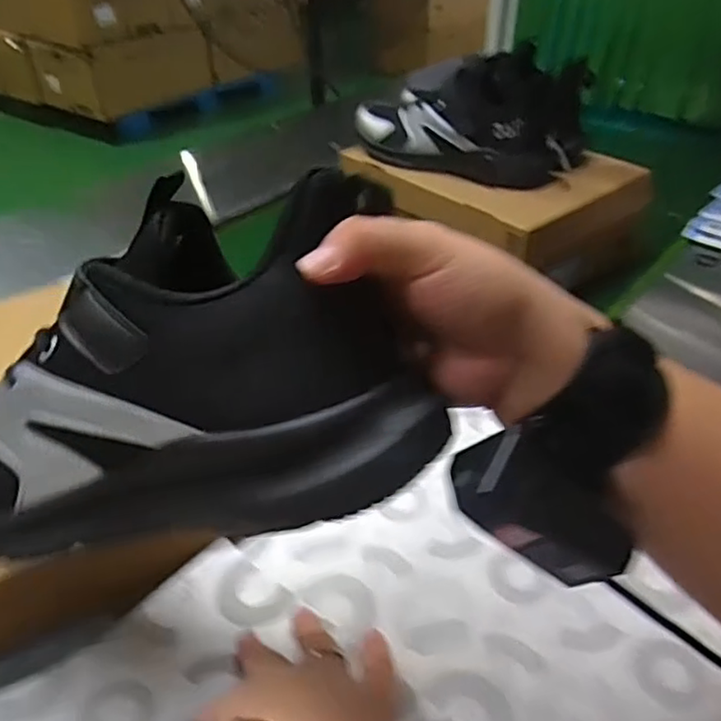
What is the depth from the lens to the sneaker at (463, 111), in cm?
76.4
